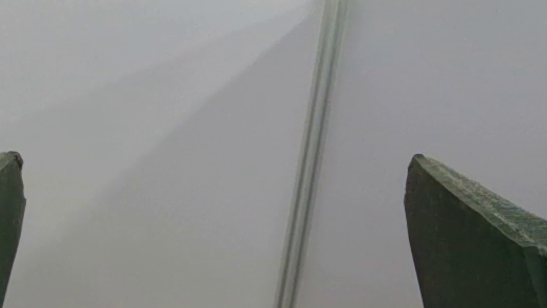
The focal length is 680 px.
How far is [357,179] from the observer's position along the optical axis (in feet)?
3.949

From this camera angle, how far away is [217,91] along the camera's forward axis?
3.631 feet

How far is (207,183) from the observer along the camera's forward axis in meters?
1.122

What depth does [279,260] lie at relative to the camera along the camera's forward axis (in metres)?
1.268

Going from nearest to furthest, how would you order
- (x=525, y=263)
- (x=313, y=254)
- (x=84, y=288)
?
(x=525, y=263)
(x=84, y=288)
(x=313, y=254)

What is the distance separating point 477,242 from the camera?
115mm

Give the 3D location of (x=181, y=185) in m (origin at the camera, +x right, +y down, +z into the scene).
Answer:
(-0.149, 0.049, 1.083)

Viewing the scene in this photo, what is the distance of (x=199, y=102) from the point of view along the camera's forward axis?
1.082m

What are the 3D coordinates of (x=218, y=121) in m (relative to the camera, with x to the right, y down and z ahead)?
(-0.094, -0.055, 1.117)

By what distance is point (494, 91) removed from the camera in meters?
1.049

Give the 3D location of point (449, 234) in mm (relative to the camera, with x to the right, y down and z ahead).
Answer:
(31, 14, 127)

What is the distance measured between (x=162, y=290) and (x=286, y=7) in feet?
1.709

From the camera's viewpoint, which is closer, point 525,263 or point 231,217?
point 525,263

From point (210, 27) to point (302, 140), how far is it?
30.3 cm

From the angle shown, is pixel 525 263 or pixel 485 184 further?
pixel 485 184

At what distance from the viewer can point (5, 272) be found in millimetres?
134

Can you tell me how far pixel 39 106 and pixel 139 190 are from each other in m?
0.212

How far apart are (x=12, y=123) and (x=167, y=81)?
0.256 m

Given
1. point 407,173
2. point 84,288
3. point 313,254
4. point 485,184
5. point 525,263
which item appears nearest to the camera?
point 525,263

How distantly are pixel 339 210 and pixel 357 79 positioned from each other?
232mm

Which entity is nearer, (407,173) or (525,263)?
(525,263)

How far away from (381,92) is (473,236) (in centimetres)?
108.0

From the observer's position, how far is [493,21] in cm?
105.4
